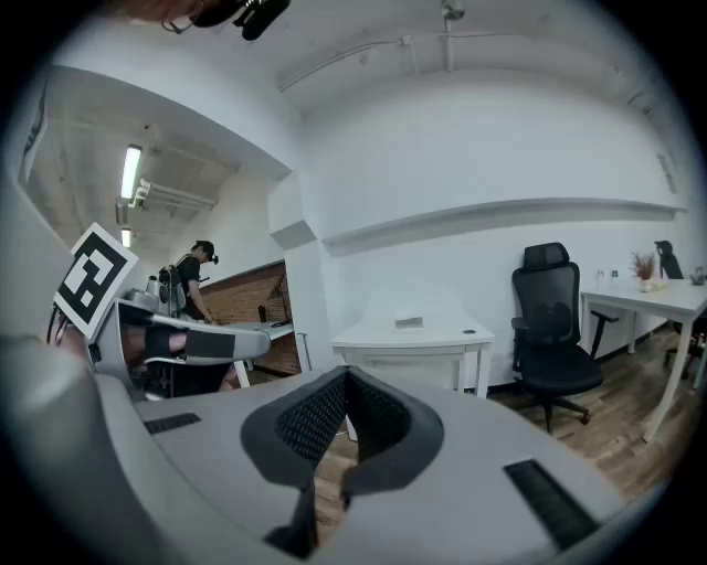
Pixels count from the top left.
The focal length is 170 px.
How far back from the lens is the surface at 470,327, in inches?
29.1in

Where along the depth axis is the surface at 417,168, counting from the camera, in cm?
105.7cm

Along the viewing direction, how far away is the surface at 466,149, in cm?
90.5cm

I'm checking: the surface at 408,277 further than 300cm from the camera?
no

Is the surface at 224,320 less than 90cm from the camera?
no

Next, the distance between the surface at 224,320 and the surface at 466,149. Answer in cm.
361.4cm

